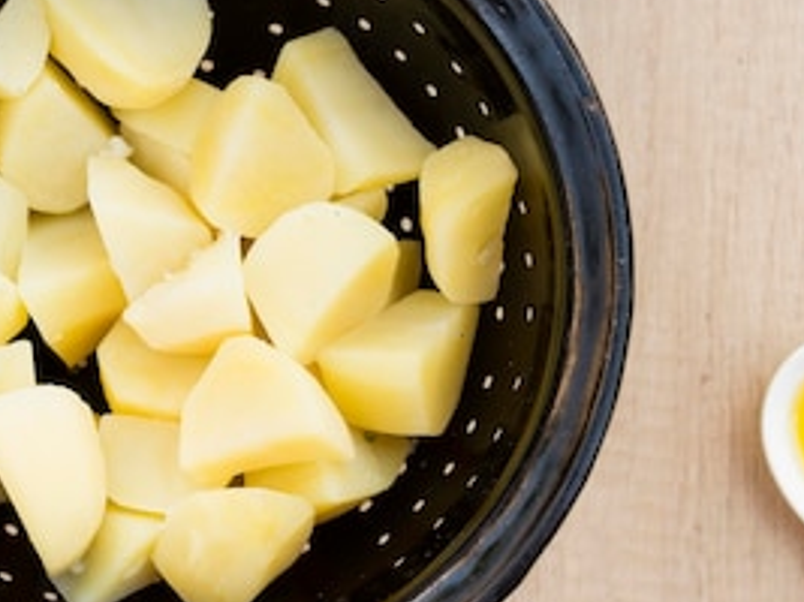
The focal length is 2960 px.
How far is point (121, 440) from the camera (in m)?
0.72
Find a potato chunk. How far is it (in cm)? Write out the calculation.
Position in the image: (46, 468)
Edge pixels: (19, 392), (79, 558)
Apparent size = sqrt((79 - 19)**2 + (558 - 392)**2) = 177 px
True size ~ 4.2 cm
Distance from the camera = focal length * true size / apparent size = 2960 * 4.2 / 177 = 70.2 cm
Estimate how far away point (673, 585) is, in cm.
81.3
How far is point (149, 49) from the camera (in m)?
0.73
